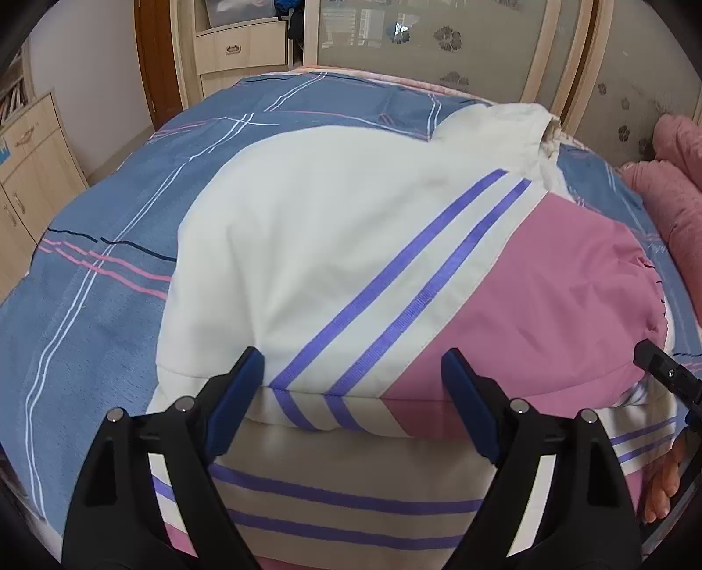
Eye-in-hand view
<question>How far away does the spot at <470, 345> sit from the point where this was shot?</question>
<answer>Approx. 0.119 meters.</answer>
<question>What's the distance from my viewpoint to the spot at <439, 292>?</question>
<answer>Approx. 0.129 meters.</answer>
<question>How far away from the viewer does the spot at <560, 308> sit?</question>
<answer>Approx. 0.124 meters.</answer>
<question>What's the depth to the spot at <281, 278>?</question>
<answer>Approx. 0.131 meters.</answer>
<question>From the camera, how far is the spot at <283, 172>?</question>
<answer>Approx. 0.150 meters.</answer>
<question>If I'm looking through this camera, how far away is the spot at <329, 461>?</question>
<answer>Approx. 0.123 meters.</answer>
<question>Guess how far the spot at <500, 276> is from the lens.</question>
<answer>Approx. 0.132 meters.</answer>
